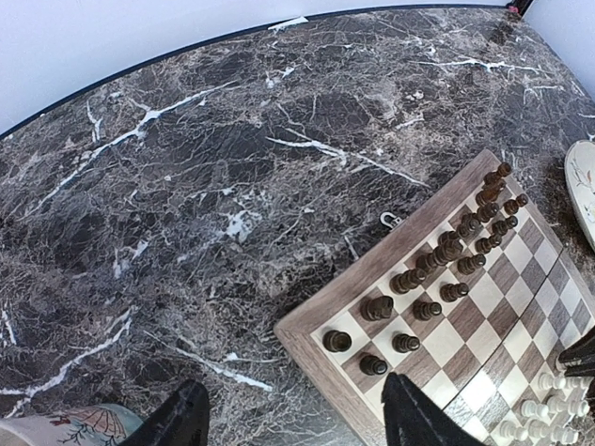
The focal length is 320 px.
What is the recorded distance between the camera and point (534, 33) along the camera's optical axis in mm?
468

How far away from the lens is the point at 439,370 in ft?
0.737

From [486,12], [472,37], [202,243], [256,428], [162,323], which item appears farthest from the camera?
[486,12]

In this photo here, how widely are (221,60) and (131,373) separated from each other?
0.347 meters

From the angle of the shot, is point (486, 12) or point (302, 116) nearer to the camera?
point (302, 116)

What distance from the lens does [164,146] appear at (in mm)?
301

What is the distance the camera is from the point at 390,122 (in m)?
0.332

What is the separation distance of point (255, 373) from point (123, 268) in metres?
0.147

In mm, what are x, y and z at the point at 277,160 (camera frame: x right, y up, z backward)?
(-19, 60, -304)

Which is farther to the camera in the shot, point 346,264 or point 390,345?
point 346,264

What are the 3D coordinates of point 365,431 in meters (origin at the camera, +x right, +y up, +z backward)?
(0.052, -0.157, -0.205)

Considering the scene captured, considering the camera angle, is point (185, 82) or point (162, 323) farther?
point (185, 82)

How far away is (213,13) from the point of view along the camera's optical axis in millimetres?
345

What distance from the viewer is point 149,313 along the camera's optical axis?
9.73 inches

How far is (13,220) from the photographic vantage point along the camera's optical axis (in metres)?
0.260

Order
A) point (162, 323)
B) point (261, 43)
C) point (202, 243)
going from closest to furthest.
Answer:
point (162, 323) < point (202, 243) < point (261, 43)

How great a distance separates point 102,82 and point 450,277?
1.472ft

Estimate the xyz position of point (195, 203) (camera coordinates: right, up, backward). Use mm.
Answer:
(-93, 18, -283)

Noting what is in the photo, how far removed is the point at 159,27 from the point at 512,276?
48.0 centimetres

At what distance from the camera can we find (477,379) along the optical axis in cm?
22.3

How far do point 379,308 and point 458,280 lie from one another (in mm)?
95

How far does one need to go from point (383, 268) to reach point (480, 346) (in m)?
0.115

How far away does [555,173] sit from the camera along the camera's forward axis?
13.29 inches
